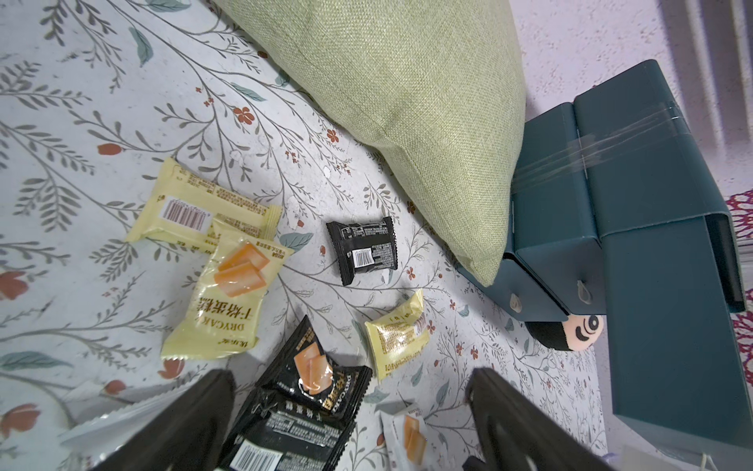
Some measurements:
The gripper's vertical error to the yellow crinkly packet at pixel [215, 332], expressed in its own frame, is 1 inch down.
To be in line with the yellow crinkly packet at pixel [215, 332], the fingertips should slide 3 inches left.
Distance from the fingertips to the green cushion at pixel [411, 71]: 8 inches.
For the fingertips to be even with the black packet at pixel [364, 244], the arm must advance 6 inches.
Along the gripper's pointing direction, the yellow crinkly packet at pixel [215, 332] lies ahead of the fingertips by 2 inches.
